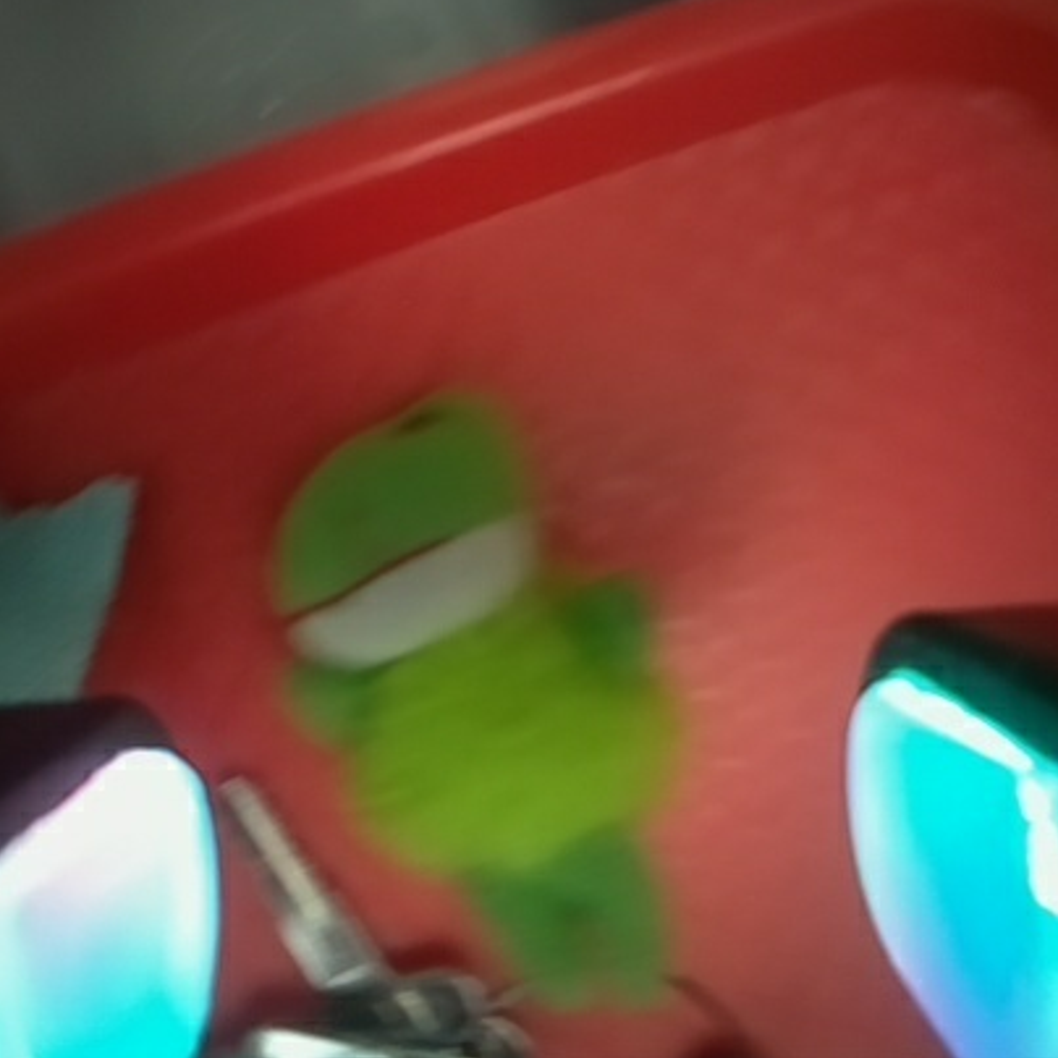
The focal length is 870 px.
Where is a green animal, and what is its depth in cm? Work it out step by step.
Position in the image: (493, 697)
Endpoints: (316, 469), (662, 907)
Apparent size = sqrt((662 - 316)**2 + (907 - 469)**2) = 558 px
True size ~ 8.9 cm
Depth = focal length * true size / apparent size = 870 * 8.9 / 558 = 13.9 cm
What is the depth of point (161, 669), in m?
0.133
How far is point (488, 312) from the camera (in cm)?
14.0
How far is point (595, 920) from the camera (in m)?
0.134
